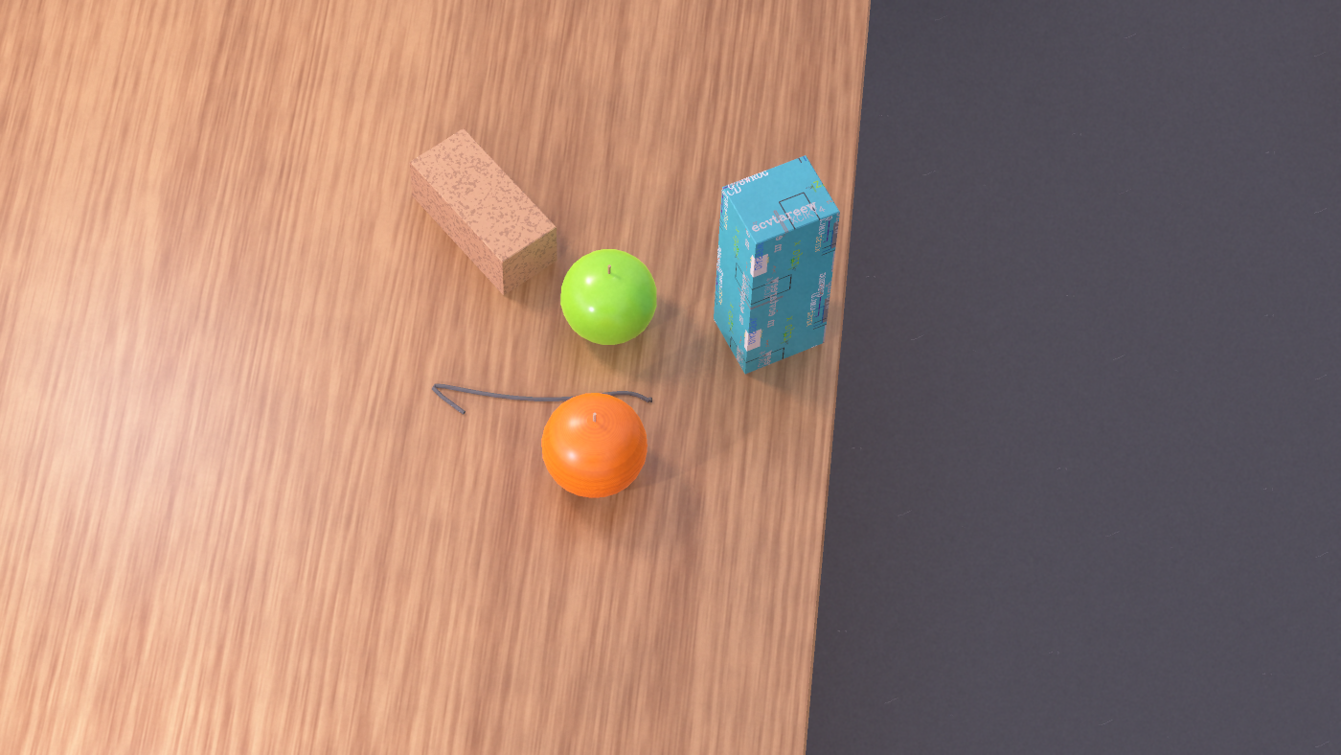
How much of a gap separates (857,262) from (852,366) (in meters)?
0.133

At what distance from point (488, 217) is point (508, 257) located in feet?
0.141

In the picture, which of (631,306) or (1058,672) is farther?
(1058,672)

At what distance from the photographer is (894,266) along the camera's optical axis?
356.5 centimetres

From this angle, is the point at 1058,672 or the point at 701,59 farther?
the point at 1058,672

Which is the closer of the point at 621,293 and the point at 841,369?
the point at 621,293

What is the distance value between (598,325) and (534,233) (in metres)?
0.102

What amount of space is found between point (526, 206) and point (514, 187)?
0.021 m

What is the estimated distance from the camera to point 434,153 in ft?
8.990

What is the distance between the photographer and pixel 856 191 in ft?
11.862

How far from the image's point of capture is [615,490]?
259.7cm

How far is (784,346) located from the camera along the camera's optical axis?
2.686 m

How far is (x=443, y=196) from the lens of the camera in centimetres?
271.8

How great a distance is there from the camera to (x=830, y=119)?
9.291 feet

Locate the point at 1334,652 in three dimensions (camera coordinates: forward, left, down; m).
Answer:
(3.335, -0.674, 0.279)

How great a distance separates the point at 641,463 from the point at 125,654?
1.409 ft

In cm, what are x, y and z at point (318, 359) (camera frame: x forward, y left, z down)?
(269.3, 28.9, -1.5)

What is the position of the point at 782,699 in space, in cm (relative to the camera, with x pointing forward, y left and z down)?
(254.4, -8.6, 25.0)

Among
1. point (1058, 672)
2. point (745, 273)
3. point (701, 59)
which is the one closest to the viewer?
point (745, 273)

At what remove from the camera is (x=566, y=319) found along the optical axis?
8.816 feet

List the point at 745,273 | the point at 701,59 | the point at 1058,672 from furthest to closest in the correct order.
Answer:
1. the point at 1058,672
2. the point at 701,59
3. the point at 745,273

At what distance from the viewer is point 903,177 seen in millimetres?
3626

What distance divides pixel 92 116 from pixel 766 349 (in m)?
0.623
